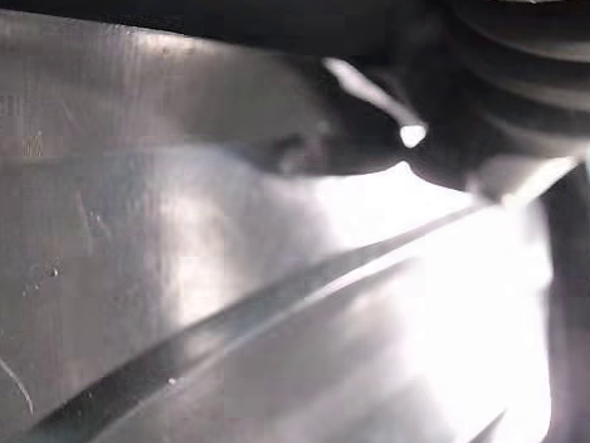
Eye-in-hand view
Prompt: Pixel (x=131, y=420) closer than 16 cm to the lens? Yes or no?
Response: yes

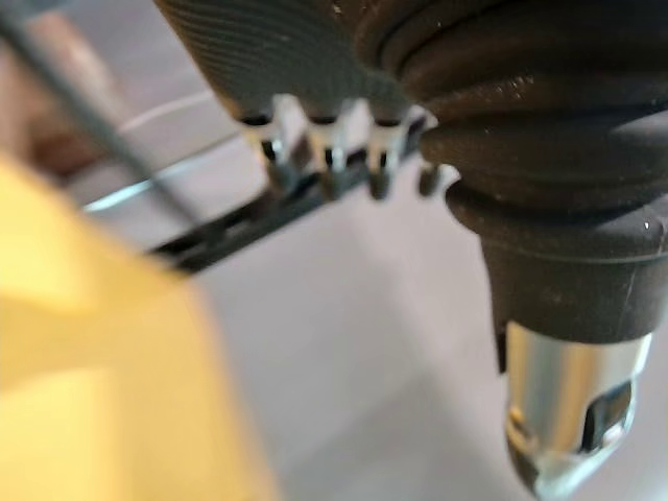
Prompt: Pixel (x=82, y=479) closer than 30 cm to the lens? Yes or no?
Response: yes

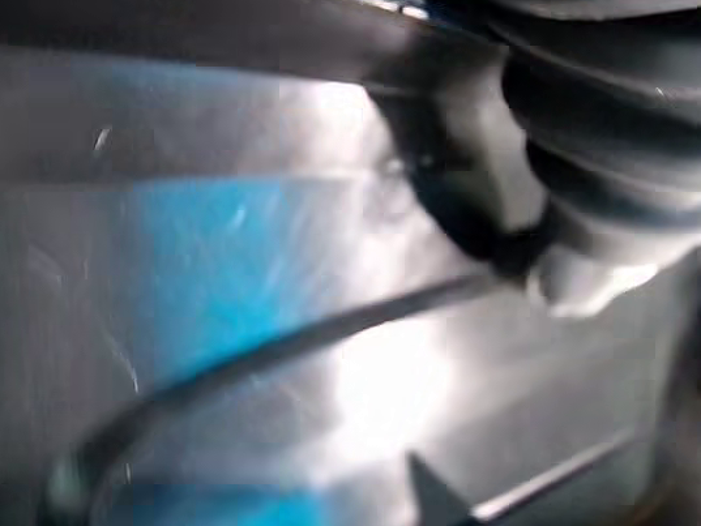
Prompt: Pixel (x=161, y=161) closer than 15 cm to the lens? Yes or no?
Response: yes

